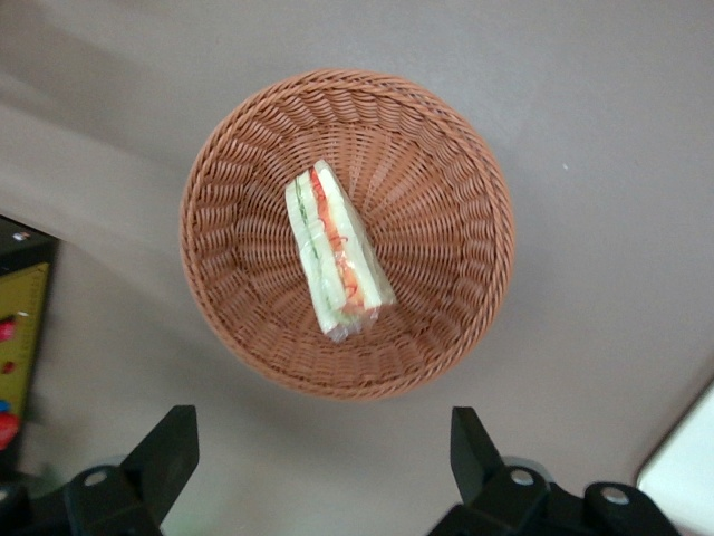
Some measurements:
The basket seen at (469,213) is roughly 29.0 cm across.
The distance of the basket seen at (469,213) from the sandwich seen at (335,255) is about 13.9 cm.
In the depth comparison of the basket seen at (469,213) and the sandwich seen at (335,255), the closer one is the sandwich.
